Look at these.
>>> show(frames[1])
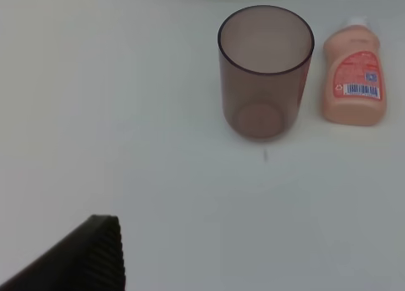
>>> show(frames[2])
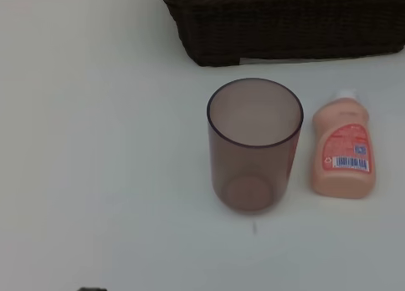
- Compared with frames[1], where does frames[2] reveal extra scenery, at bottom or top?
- Top.
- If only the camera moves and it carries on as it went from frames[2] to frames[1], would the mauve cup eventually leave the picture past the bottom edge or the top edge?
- The top edge.
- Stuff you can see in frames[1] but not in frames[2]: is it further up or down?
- Down.
